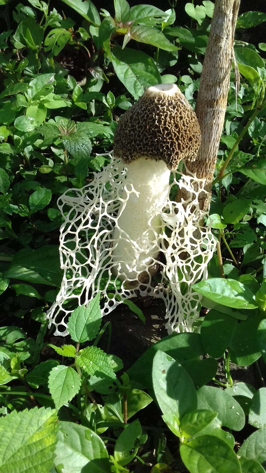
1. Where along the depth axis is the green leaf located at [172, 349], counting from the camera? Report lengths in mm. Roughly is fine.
279mm
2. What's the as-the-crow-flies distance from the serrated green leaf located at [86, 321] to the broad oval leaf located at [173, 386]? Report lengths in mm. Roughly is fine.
62mm
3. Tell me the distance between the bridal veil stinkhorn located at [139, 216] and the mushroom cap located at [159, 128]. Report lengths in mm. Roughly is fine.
71mm
